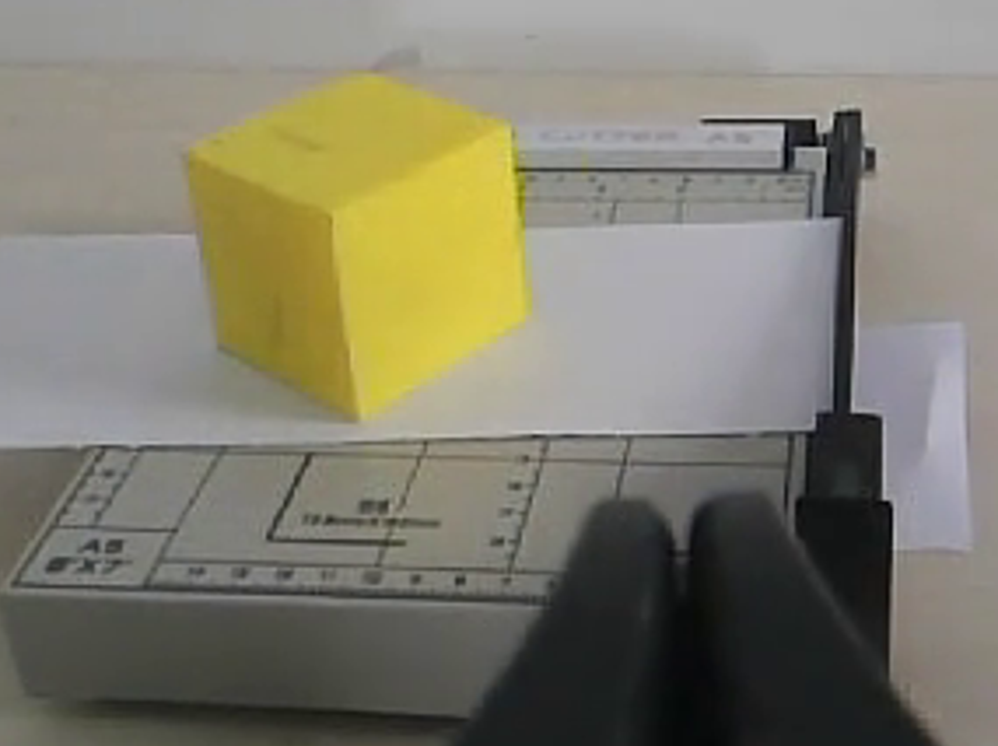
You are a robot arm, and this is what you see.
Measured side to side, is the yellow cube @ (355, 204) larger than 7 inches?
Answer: No
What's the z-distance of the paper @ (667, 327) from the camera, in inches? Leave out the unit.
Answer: 18.4
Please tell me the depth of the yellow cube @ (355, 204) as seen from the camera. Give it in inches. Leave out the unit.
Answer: 16.2
